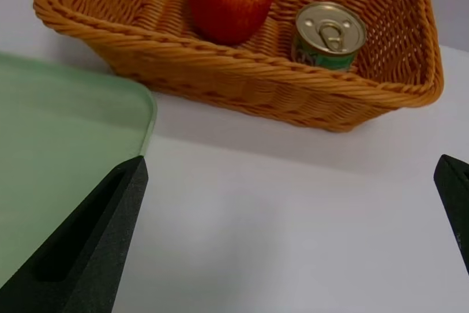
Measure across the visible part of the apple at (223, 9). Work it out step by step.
Physical size ≈ 6.9 cm
Opposite edges: (190, 9), (269, 9)
Apparent size = 269 - 190 = 79 px
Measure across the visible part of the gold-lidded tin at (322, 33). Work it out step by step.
Physical size ≈ 6.3 cm
Opposite edges: (295, 28), (364, 42)
Apparent size = √((364 - 295)² + (42 - 28)²) = 70 px
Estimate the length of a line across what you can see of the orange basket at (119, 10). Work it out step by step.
Physical size ≈ 26.5 cm
Opposite edges: (96, 52), (439, 52)
Apparent size = 439 - 96 = 343 px
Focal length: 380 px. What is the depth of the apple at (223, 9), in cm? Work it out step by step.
Distance from the camera = focal length · physical size / apparent size = 380 · 6.9 / 79 = 33.2 cm
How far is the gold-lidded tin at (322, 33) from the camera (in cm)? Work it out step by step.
Distance from the camera = focal length · physical size / apparent size = 380 · 6.3 / 70 = 34.2 cm
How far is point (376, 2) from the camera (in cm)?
37.3
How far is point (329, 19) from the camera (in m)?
0.349
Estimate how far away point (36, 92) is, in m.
0.308
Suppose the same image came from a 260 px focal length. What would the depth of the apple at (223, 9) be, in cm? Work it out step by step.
Distance from the camera = focal length · physical size / apparent size = 260 · 6.9 / 79 = 22.7 cm
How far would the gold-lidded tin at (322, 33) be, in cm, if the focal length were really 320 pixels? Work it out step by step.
Distance from the camera = focal length · physical size / apparent size = 320 · 6.3 / 70 = 28.8 cm
